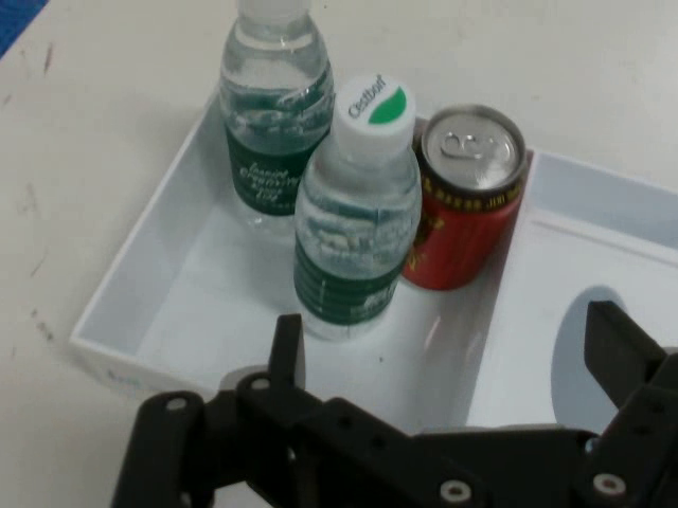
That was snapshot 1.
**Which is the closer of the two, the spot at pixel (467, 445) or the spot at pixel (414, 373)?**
The spot at pixel (467, 445) is nearer the lens.

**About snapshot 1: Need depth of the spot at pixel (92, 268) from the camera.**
Estimated at 40.8 cm.

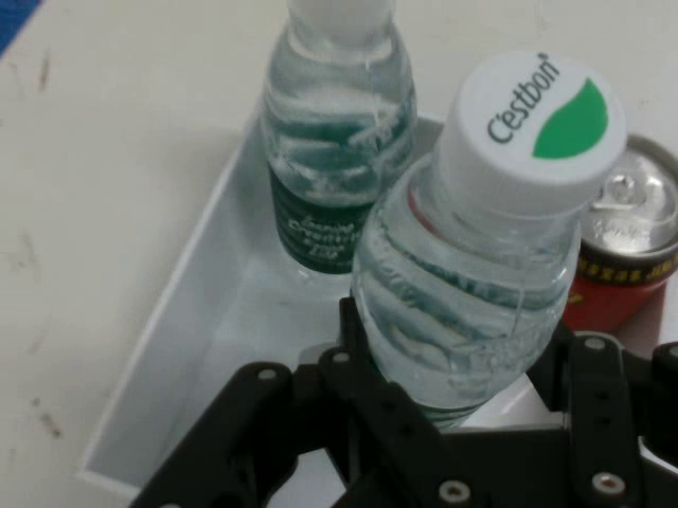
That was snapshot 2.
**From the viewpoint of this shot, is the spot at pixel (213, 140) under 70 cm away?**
yes

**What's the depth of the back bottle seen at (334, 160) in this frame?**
It's about 22.7 cm away.

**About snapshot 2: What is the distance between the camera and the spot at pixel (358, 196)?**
The camera is 24.5 cm from the spot at pixel (358, 196).

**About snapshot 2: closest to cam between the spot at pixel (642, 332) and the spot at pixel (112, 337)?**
The spot at pixel (642, 332) is closest.

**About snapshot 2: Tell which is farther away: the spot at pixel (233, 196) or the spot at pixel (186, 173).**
It's the spot at pixel (186, 173).

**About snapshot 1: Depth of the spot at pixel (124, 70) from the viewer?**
48.7 cm or so.

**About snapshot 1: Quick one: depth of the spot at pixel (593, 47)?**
About 53.3 cm.

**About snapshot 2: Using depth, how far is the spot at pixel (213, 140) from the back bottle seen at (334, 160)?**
Best guess: 17.5 cm.

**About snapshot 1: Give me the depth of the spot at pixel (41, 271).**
Somewhere near 40.5 cm.

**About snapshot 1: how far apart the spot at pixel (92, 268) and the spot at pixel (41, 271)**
About 3.1 cm.

